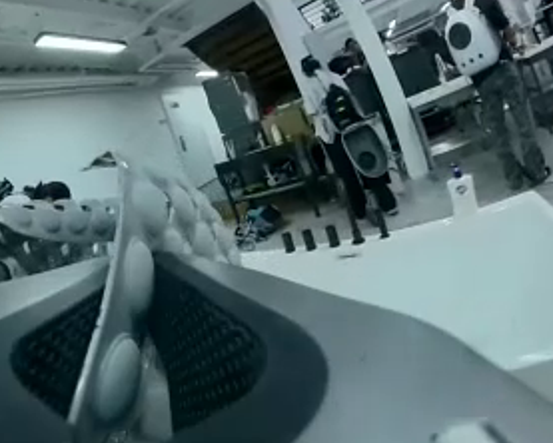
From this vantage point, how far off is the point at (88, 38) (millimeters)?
approx. 2087mm
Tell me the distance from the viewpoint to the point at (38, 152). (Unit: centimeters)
approx. 273.0cm
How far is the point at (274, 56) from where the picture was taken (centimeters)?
approx. 435.1cm
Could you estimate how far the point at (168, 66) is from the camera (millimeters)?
approx. 4119mm
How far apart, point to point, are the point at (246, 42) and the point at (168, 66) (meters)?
approx. 1.314m
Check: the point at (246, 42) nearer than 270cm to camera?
no
